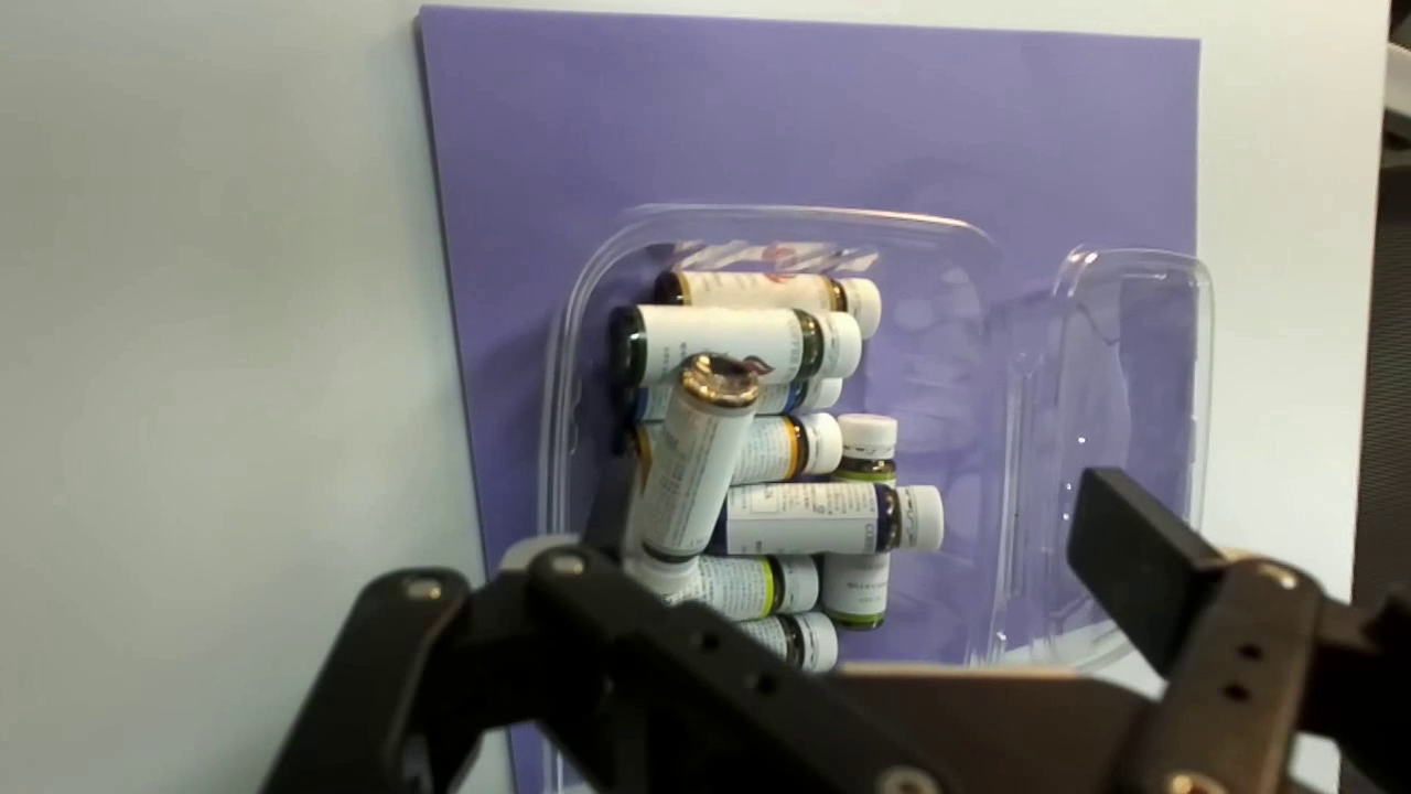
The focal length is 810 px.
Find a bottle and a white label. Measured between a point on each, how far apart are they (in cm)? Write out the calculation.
Bottle: pixel (796, 345), depth ≈ 24.6 cm
White label: pixel (786, 516), depth ≈ 26.4 cm
Offset in the image plane ≈ 5.5 cm
Depth offset = 26.4 − 24.6 = 1.8 cm
Total distance = √(offset in the image plane² + depth offset²) = √(5.5² + 1.8²) = 5.8 cm
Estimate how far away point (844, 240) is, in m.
0.29
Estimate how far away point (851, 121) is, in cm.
29.0
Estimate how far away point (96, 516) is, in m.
0.22
